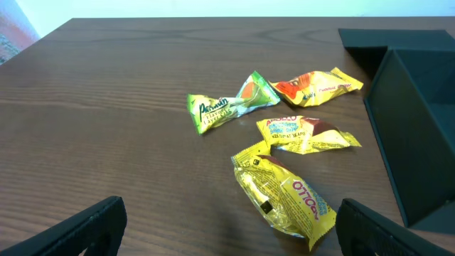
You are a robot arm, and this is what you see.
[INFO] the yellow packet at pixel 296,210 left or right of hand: right
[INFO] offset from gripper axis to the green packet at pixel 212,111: 2.1 centimeters to the left / 3.7 centimeters down
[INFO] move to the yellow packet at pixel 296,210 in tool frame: 5.9 centimeters to the right / 8.0 centimeters down / 7.7 centimeters forward
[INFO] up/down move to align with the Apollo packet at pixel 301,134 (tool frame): 5.1 centimeters down
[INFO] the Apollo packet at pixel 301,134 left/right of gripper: right
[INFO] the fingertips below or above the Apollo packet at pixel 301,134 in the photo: below
